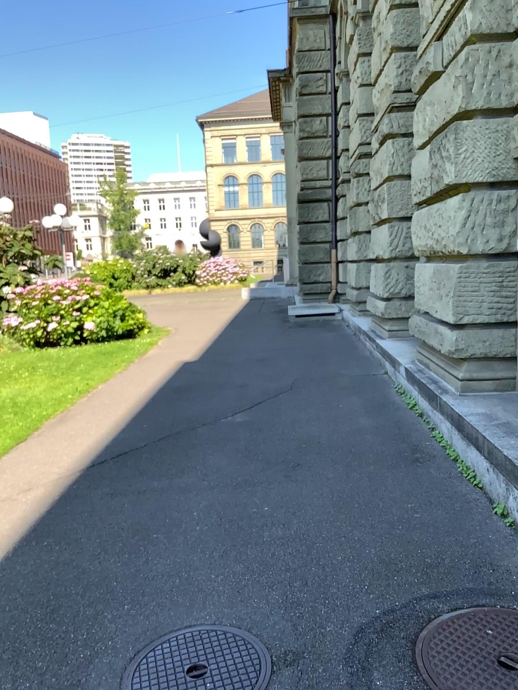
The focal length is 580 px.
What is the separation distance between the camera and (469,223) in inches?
170

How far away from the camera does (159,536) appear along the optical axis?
3.18m

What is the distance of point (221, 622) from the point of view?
7.92 ft

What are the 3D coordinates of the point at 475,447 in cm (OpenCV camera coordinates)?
(139, 71, 371)

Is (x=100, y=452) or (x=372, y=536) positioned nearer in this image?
(x=372, y=536)

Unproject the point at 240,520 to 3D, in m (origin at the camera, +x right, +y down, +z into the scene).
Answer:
(-0.10, 1.05, 3.33)

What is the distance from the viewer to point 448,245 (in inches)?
181

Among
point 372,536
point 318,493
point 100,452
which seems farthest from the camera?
point 100,452

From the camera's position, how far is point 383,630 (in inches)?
89.0

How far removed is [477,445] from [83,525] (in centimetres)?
246

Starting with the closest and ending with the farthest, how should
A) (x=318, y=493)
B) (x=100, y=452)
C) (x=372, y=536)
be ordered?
(x=372, y=536) < (x=318, y=493) < (x=100, y=452)

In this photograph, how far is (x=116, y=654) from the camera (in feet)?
7.42

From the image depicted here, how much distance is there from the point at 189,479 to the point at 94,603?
4.65 feet

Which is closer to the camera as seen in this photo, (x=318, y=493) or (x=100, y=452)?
(x=318, y=493)

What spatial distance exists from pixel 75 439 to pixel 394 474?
8.84 ft

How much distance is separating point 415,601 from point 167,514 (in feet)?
5.14

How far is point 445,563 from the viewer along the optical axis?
2.73 metres

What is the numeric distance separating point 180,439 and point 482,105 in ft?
11.4

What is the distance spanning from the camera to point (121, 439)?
494 centimetres

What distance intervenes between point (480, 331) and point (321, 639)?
9.11 feet

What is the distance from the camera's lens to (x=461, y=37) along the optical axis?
4383mm

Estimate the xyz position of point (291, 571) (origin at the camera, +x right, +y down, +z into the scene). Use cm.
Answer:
(16, 111, 275)
